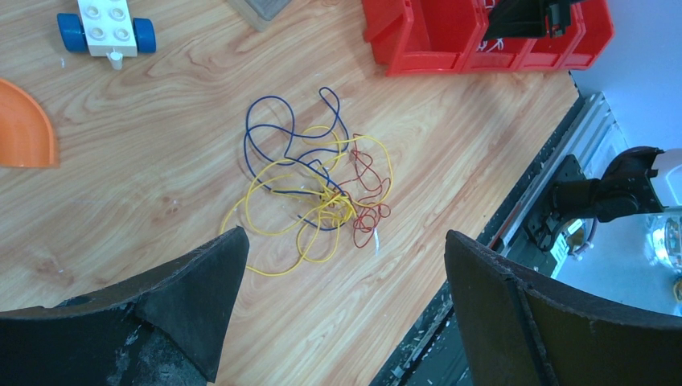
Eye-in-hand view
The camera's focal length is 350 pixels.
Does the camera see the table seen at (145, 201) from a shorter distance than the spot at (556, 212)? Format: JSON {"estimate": true}
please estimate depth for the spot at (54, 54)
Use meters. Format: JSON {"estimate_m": 0.266}
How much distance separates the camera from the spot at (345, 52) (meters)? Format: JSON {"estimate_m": 0.404}
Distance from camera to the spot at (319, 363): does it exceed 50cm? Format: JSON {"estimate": false}
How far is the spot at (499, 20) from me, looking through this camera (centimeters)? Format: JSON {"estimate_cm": 41.8}
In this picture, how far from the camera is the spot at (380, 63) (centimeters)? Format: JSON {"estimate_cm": 42.7}
